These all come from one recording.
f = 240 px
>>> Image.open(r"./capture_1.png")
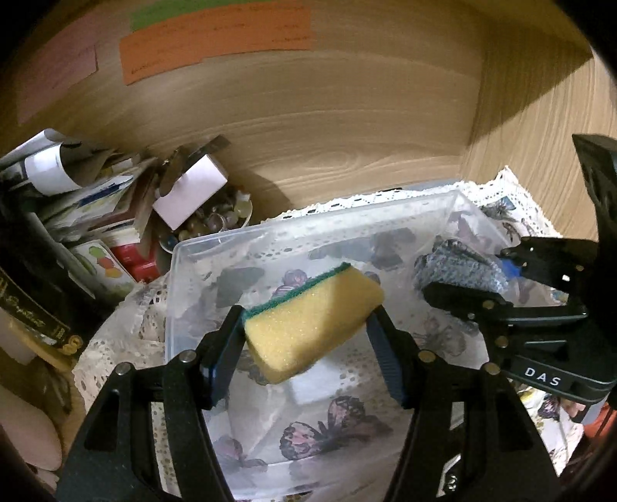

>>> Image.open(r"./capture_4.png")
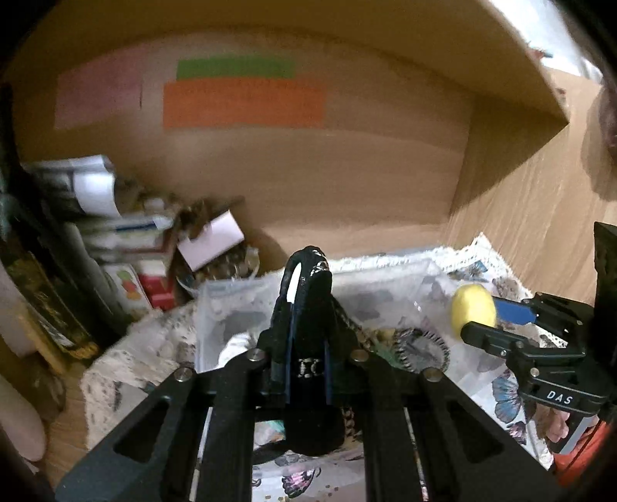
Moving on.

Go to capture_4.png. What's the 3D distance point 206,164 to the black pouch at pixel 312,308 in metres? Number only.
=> 0.252
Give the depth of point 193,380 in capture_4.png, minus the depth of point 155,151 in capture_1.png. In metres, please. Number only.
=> -0.148
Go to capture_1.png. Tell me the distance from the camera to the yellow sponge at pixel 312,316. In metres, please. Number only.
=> 0.098
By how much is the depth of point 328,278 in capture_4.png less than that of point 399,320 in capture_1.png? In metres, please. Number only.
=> 0.093
